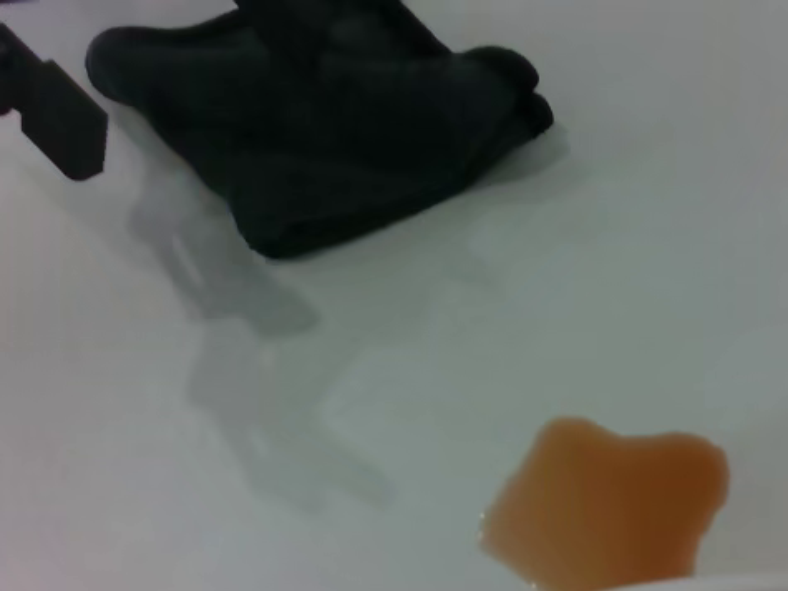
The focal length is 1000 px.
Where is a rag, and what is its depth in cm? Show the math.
Location: (342, 125)
Endpoints: (174, 149), (533, 69)
Size in pixels = sqrt((533 - 174)**2 + (149 - 69)**2) = 368 px
Physical size ~ 11.2 cm
Distance = focal length * physical size / size in pixels = 1000 * 11.2 / 368 = 30.4 cm
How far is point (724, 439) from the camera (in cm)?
25.1
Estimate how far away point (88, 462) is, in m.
0.27
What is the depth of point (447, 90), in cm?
28.4
